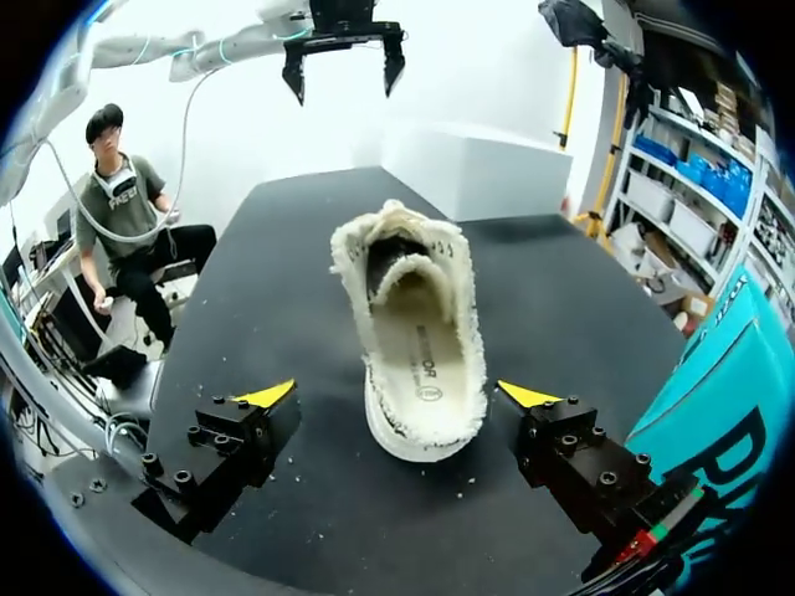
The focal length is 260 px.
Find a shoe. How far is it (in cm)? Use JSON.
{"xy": [417, 322], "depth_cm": 19.8}
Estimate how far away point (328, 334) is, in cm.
22.8
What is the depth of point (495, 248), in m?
0.351
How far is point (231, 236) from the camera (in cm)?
37.5
